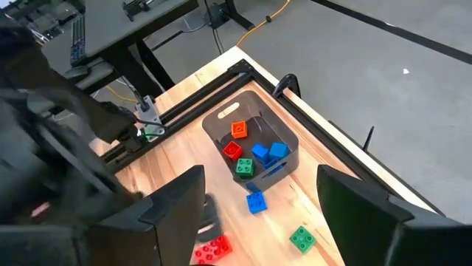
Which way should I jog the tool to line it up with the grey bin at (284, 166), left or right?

My answer: right.

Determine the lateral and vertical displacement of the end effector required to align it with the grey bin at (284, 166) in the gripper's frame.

The gripper should go 2.8 inches right and 6.4 inches down.

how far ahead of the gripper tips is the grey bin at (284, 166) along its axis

Estimated 12.2 inches.

